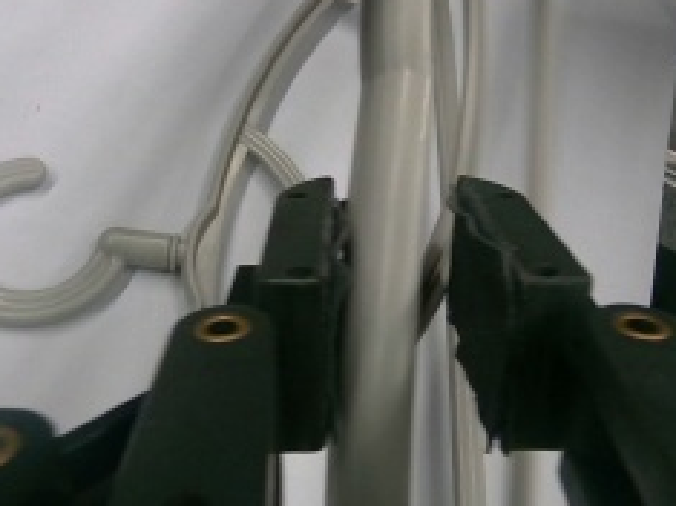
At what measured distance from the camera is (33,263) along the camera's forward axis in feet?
0.716

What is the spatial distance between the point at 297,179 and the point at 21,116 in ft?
0.360

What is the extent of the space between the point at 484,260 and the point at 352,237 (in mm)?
22

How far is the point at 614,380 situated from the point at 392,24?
0.241 ft

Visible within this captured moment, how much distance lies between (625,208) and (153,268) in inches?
8.79

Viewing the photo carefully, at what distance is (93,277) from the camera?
21.6cm

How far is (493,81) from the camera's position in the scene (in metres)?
0.322

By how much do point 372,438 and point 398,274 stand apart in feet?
0.082

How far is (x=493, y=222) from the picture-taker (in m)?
0.098

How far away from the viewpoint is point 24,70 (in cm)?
25.5

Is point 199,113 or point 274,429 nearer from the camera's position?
point 274,429

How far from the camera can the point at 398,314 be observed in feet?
0.316

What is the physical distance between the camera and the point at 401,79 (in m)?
0.109

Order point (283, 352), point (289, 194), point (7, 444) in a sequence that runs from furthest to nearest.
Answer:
point (289, 194), point (283, 352), point (7, 444)

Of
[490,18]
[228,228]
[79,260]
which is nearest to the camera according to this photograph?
[79,260]

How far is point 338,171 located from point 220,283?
2.94 inches

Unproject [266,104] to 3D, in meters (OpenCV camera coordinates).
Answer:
(-0.031, -0.065, 0.275)

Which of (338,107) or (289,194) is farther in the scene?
(338,107)

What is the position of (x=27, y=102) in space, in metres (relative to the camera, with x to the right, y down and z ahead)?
(-0.122, -0.060, 0.248)

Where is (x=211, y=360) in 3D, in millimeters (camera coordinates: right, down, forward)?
(-15, 12, 72)

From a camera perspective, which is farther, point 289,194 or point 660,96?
point 660,96

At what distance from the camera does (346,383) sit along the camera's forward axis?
0.094 m

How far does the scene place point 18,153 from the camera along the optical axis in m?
0.237
